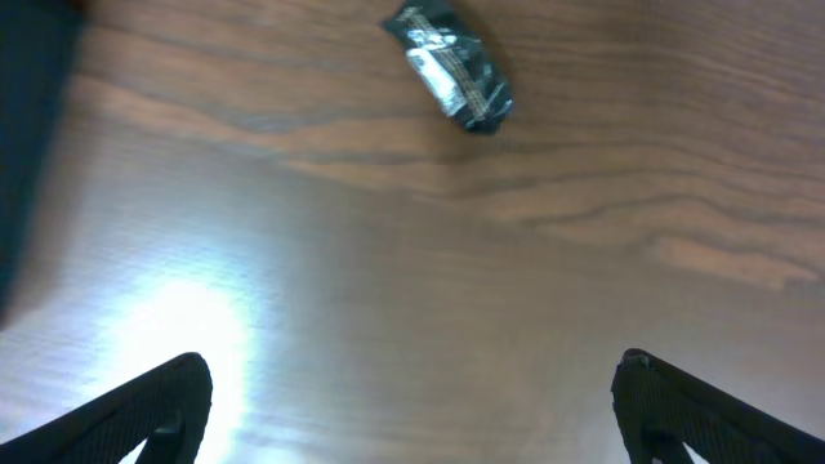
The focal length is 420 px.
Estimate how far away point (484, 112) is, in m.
0.22
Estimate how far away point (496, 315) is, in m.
0.25
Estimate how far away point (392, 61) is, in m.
0.23
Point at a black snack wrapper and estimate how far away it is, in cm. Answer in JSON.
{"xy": [447, 57], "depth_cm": 21.0}
